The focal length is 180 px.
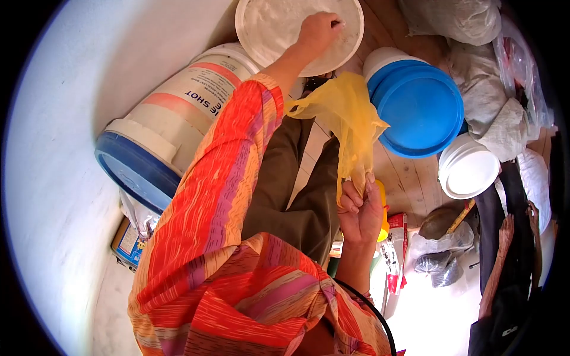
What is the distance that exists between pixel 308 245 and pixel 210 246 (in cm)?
40.1

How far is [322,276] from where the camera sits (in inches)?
8.19

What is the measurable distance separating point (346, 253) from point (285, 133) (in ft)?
1.487

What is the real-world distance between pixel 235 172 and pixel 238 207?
36mm

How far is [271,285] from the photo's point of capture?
6.64 inches

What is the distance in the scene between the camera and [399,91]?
355 millimetres

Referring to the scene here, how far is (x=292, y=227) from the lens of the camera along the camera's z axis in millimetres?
491

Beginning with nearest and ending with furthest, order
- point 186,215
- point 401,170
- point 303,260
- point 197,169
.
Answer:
1. point 186,215
2. point 197,169
3. point 303,260
4. point 401,170

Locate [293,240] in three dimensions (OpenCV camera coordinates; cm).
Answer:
(2.5, 16.9, 47.7)

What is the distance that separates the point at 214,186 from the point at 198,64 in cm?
37.6

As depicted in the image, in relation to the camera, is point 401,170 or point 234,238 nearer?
point 234,238

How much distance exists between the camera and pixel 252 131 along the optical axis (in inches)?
9.05

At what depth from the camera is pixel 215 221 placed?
0.497ft

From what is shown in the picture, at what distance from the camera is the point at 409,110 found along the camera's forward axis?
15.39 inches

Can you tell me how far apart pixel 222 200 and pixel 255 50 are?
453mm

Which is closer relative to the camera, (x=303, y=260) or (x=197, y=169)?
(x=197, y=169)

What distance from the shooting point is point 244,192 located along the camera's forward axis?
7.53 inches

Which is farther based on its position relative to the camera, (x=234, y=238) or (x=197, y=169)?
(x=197, y=169)

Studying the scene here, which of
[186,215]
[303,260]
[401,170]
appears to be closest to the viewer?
[186,215]

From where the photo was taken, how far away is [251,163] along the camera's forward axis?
0.214 meters

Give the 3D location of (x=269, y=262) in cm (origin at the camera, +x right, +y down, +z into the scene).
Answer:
(-1.9, 10.2, 20.6)

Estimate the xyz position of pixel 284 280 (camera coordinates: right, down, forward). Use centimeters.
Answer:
(-0.1, 11.0, 17.5)

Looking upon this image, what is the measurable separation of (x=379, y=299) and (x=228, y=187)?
1949 mm
